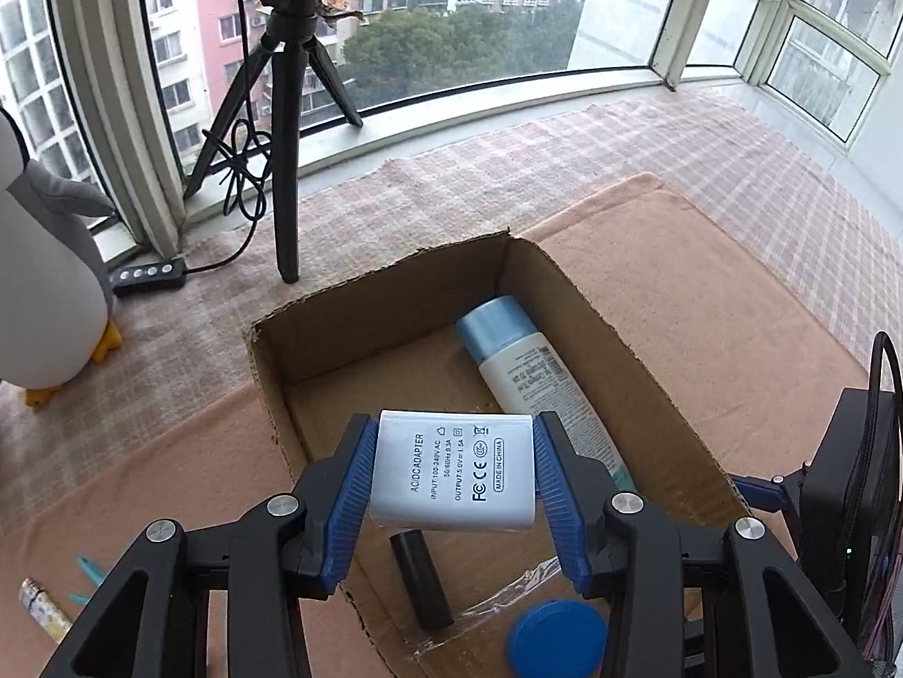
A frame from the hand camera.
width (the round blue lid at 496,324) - 26mm
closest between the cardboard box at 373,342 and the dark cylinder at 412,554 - The dark cylinder
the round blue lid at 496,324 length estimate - 36mm
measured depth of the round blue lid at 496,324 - 221mm
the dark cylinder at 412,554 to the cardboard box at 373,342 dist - 116mm
